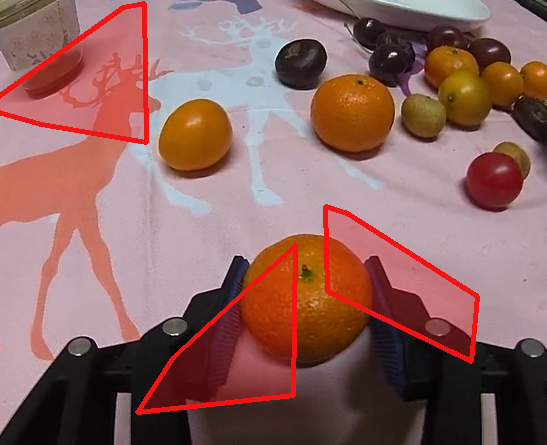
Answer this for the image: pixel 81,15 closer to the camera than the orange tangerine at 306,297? no
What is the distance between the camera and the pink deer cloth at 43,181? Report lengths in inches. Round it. 6 inches
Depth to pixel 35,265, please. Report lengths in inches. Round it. 5 inches
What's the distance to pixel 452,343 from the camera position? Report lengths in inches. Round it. 3 inches
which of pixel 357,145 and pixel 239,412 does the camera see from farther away pixel 357,145
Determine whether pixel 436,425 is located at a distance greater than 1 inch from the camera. yes
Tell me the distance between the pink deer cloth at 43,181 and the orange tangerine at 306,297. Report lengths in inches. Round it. 7 inches
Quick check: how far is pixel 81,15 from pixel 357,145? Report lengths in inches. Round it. 16 inches
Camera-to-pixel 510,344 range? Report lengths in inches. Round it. 4 inches
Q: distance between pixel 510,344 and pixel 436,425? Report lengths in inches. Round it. 3 inches
